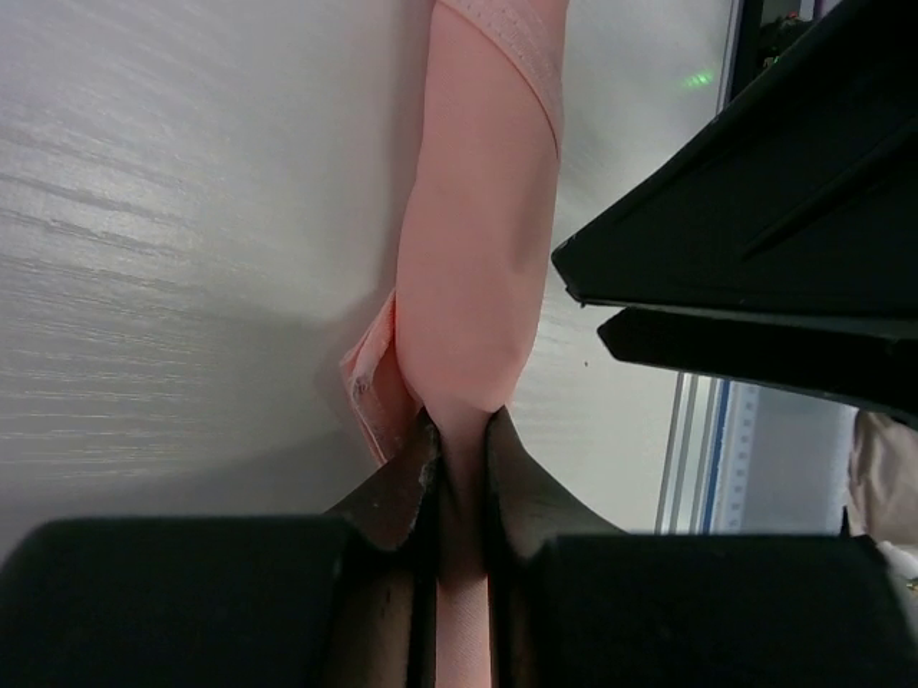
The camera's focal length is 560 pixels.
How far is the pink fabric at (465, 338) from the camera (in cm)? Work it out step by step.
Real span ≈ 4.0 cm
Edge pixels: (371, 325), (529, 347)
Apparent span = √((529 − 371)² + (347 − 325)²) = 160 px
Depth = focal length × real span / apparent span = 560 × 4.0 / 160 = 14.0 cm
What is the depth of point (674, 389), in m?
0.283
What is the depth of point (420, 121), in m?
0.144
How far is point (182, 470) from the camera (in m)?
0.108
